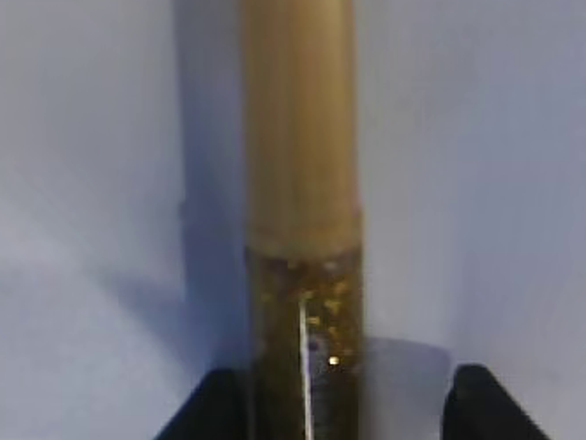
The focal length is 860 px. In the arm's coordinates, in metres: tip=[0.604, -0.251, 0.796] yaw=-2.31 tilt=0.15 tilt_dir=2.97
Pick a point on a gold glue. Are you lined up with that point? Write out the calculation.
Gold glue: pixel (299, 264)
Where the gripper would land: (340, 394)
Gap right in the picture ≈ -0.005 m
Gap up in the picture ≈ 0.026 m
Picture right, in the arm's axes = (cos(yaw), sin(yaw)) = (cos(-2.31), sin(-2.31)) = (-0.674, -0.739)
Picture up, in the arm's axes = (-sin(yaw), cos(yaw)) = (0.739, -0.674)
Move = gap right × picture right + gap up × picture up = -0.005 × (-0.674, -0.739) + 0.026 × (0.739, -0.674) = (0.023, -0.014) m
New position = tip + move = (0.604, -0.251) + (0.023, -0.014) = (0.627, -0.265) m
Length of the move = √(0.023² + (-0.014)²) = 0.027 m
Lined up (within 0.02 m)? 0.027 ≥ 0.02, so no
